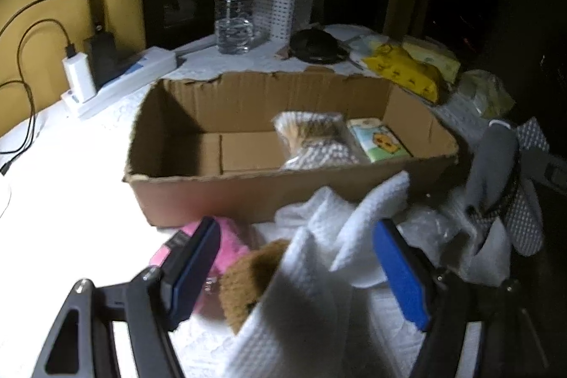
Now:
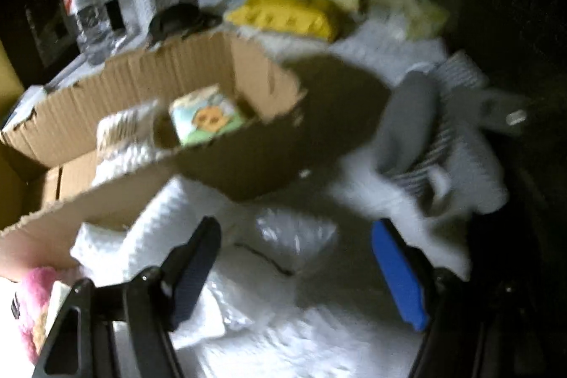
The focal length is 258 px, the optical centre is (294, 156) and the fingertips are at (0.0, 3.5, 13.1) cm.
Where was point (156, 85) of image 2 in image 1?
[333, 102]
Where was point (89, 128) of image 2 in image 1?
[266, 113]
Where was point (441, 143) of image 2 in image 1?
[510, 193]
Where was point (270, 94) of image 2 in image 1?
[427, 139]
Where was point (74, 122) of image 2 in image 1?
[255, 102]
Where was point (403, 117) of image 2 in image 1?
[493, 165]
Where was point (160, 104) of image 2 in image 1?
[342, 119]
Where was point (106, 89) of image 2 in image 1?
[296, 88]
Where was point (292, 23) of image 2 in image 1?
[412, 82]
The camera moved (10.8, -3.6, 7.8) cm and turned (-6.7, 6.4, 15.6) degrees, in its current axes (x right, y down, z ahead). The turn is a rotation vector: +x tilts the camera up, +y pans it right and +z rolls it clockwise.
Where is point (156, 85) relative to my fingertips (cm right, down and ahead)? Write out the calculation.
Match in image 1: (333, 102)
Lens distortion: too large to triangulate
Depth by eye ≈ 19.0 cm
Right of the camera ≈ -11.6 cm
Down from the camera ≈ -6.0 cm
Offset = (right, down, depth) − fingertips = (-11.6, -6.0, 19.0) − (0.0, 3.5, 13.1) = (-11.6, -9.5, 5.9) cm
If I closed now, would that point be between the fingertips? no
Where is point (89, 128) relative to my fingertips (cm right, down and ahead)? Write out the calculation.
Match in image 1: (266, 113)
Lens distortion: too large to triangulate
Depth by eye ≈ 17.4 cm
Right of the camera ≈ -18.1 cm
Down from the camera ≈ -2.5 cm
Offset = (right, down, depth) − fingertips = (-18.1, -2.5, 17.4) − (0.0, 3.5, 13.1) = (-18.1, -6.0, 4.3) cm
If I closed now, would that point be between the fingertips? no
